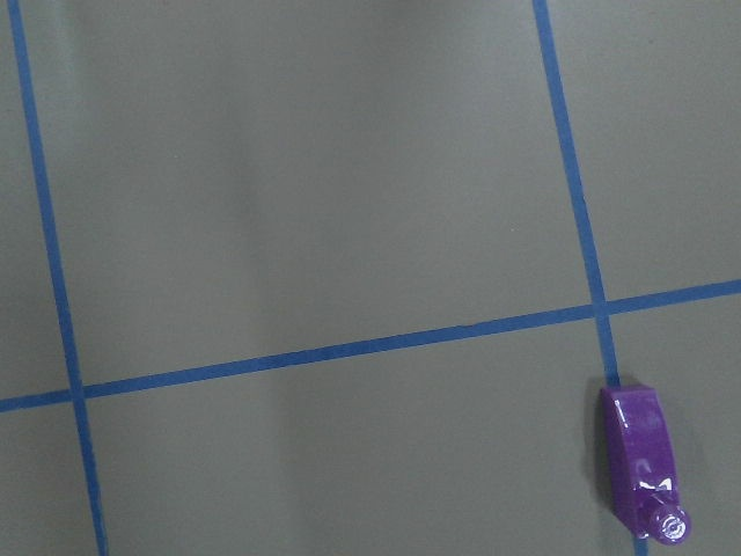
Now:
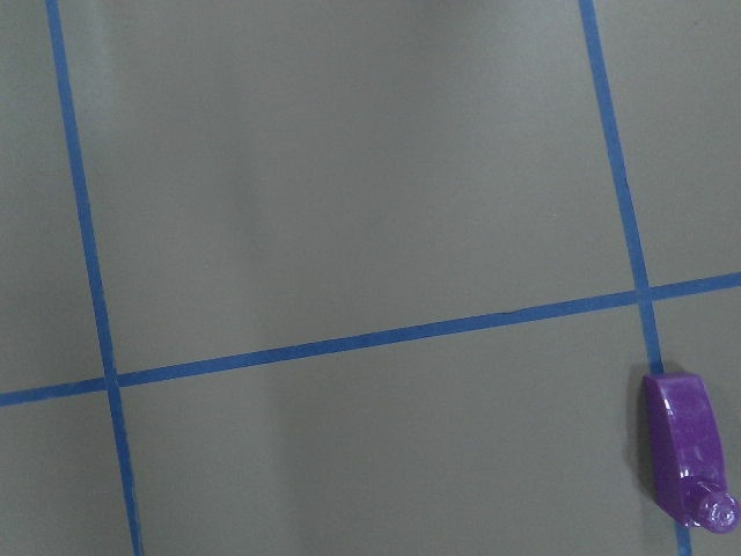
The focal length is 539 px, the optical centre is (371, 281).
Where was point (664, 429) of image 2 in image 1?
[618, 441]
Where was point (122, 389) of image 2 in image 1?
[87, 401]
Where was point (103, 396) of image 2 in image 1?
[69, 408]
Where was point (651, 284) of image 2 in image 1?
[607, 298]
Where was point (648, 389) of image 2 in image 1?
[605, 402]
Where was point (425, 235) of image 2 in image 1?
[386, 249]
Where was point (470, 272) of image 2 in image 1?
[431, 286]
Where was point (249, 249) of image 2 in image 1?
[213, 262]
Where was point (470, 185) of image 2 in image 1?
[431, 200]
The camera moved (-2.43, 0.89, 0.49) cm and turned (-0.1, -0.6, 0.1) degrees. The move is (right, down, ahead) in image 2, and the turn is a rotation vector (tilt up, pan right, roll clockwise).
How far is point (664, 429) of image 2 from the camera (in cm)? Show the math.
In image 1: (618, 441)
Lens distortion: small
Without the rotation = (618, 441) rotated by (0.1, 0.6, -0.1) degrees = (625, 440)
Disparity in x = 625 − 664 = -39 px
Pixels from centre = 625 − 371 = 254 px
Depth = (focal length × move right − pixels from centre × move ahead) ÷ disparity = (539 × (-2.43) − 254 × 0.49) ÷ (-39) = (-1309.77 − 124.46) ÷ (-39) = -1434.23 ÷ (-39) = 36.8 cm
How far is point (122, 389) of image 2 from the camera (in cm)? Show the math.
In image 1: (87, 401)
Lens distortion: small
Without the rotation = (87, 401) rotated by (0.1, 0.6, -0.1) degrees = (94, 400)
Disparity in x = 94 − 122 = -28 px
Pixels from centre = 94 − 371 = -277 px
Depth = (focal length × move right − pixels from centre × move ahead) ÷ disparity = (539 × (-2.43) − (-277) × 0.49) ÷ (-28) = (-1309.77 − (-135.73)) ÷ (-28) = -1174.04 ÷ (-28) = 41.9 cm
